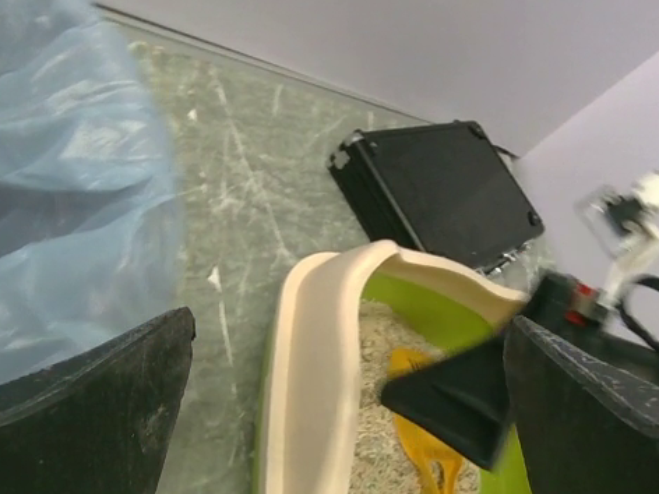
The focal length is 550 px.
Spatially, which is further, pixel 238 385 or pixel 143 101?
pixel 238 385

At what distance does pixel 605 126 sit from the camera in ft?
2.89

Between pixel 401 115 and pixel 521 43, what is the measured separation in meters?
0.20

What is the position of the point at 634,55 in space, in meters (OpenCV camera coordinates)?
(0.475, -0.300, 0.821)

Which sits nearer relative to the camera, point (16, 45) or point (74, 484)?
point (74, 484)

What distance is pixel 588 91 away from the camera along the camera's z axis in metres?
0.88

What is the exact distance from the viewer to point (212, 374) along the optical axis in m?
0.47

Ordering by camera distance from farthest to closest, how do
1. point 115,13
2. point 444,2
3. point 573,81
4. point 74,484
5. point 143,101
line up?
point 573,81 > point 444,2 > point 115,13 > point 143,101 > point 74,484

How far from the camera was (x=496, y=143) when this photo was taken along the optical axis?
972 millimetres

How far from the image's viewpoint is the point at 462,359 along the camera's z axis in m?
0.28

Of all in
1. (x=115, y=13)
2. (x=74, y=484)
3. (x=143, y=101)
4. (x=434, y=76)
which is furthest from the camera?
(x=434, y=76)

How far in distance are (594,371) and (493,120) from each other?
2.886ft

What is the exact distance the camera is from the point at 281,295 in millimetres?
454

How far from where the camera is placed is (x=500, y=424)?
0.850ft

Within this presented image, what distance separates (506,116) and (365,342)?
563 millimetres

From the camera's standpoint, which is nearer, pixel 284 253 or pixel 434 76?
pixel 284 253

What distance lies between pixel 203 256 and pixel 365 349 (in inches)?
6.94

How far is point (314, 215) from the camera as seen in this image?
63.0 centimetres

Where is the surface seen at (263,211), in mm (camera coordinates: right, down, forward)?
(-70, -38, 591)

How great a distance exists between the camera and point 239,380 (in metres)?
0.48

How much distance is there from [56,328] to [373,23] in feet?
2.09

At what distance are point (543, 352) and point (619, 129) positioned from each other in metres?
0.89

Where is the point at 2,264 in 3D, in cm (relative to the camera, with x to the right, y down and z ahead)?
(-9.5, 0.5, 16.4)
